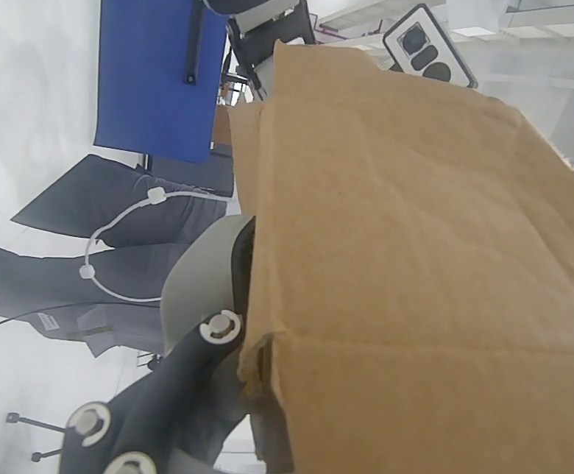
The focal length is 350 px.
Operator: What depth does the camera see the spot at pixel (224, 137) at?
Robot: Around 0.802 m.
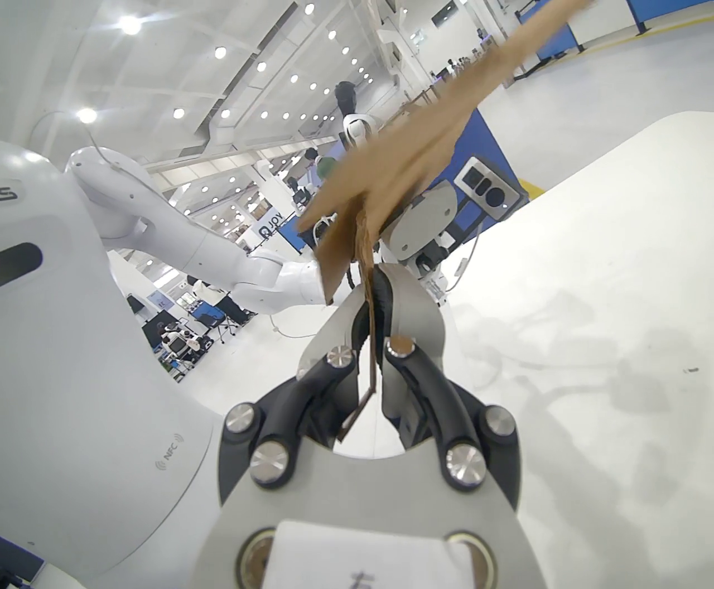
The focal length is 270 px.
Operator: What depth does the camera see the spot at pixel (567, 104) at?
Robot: Around 2.980 m.
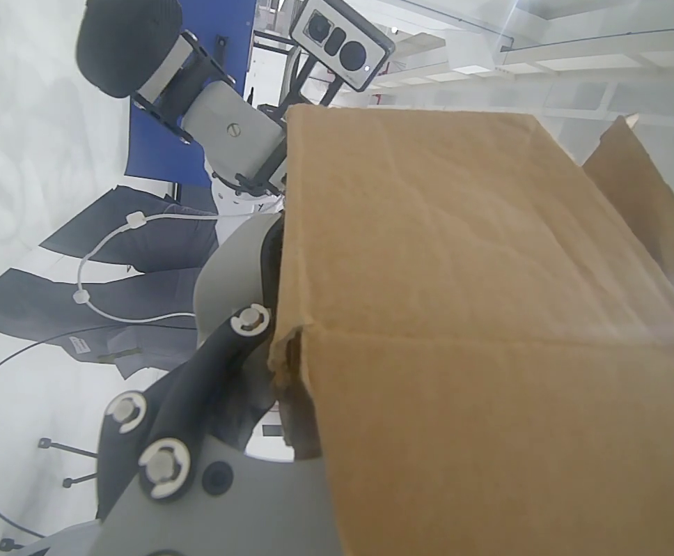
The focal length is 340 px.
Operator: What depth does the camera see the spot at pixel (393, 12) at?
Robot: Around 4.852 m.
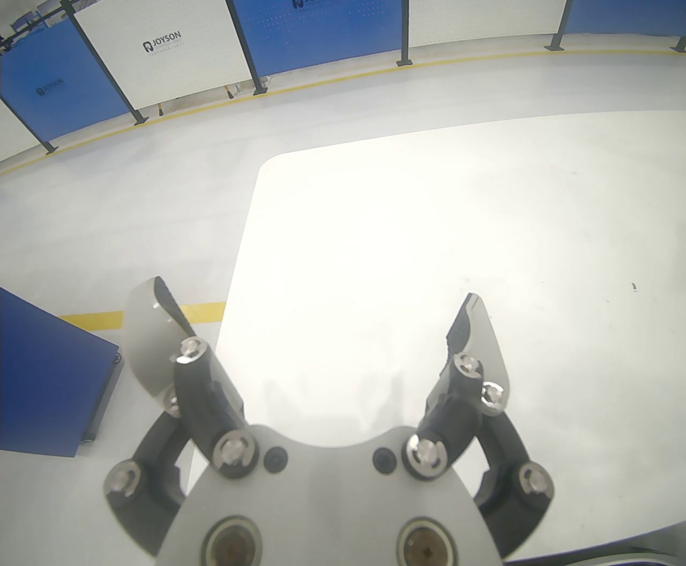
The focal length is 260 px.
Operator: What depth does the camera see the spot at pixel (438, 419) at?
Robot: Around 0.071 m.
